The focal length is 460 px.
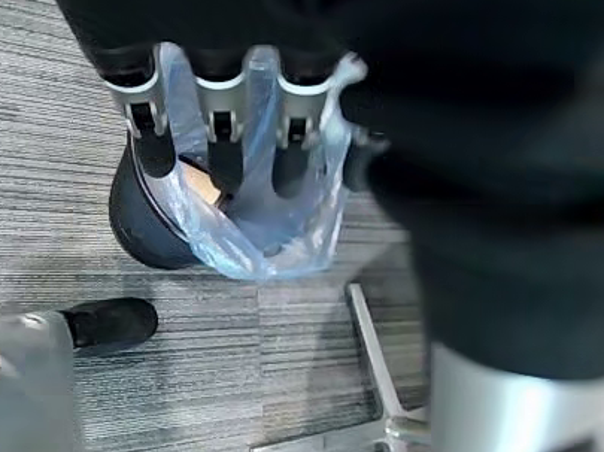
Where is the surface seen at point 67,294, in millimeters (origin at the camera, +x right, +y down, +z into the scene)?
(-285, 84, 563)

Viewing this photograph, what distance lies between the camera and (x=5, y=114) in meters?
0.565

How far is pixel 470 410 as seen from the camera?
0.220ft

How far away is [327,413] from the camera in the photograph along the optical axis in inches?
27.61

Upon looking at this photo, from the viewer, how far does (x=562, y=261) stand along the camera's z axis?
0.053 metres

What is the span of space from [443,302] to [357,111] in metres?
0.029

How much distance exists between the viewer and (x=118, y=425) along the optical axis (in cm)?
56.5

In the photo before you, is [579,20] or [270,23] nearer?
[579,20]

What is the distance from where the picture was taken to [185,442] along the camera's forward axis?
1.965ft

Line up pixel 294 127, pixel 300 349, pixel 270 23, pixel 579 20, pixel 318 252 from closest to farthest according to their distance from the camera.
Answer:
pixel 579 20
pixel 270 23
pixel 294 127
pixel 318 252
pixel 300 349

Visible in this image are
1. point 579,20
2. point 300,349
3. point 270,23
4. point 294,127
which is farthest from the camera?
point 300,349

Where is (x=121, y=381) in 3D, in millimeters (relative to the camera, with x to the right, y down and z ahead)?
(-227, 195, 575)

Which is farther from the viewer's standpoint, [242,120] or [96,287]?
[96,287]

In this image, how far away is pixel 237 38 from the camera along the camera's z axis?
0.245 feet

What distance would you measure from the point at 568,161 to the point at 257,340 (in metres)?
0.649

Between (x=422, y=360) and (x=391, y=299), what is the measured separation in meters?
0.125

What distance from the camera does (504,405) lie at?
6.4 centimetres

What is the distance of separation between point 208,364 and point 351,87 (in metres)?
0.616

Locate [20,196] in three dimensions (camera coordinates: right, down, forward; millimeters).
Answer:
(-334, -35, 557)

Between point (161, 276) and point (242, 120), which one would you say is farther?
point (161, 276)

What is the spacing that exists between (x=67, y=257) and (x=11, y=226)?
70mm

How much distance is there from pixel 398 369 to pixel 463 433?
2.480ft

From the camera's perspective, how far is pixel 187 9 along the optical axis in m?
0.069
